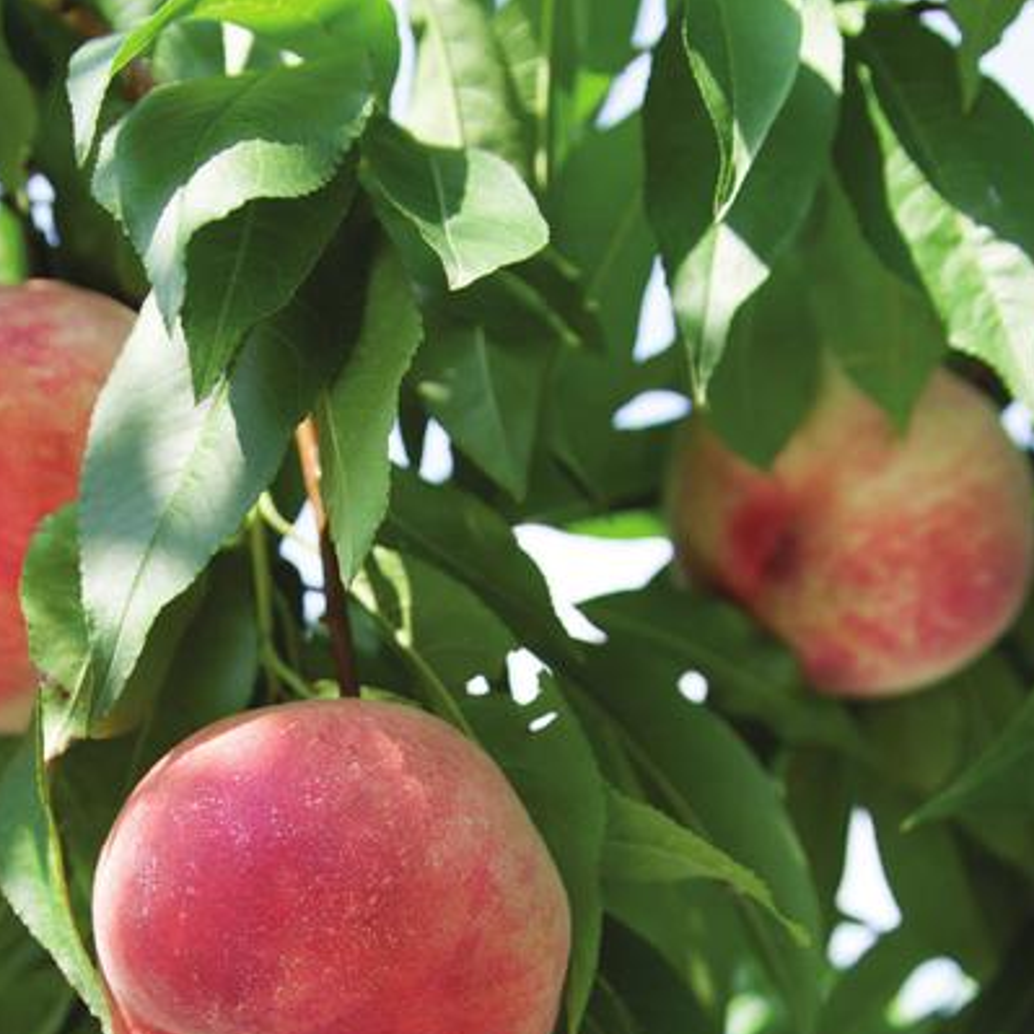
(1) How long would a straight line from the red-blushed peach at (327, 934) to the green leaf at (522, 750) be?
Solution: distance from the red-blushed peach at (327, 934) to the green leaf at (522, 750) is roughly 0.064 m
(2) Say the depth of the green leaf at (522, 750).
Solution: In camera coordinates, the green leaf at (522, 750) has a depth of 0.617 m.
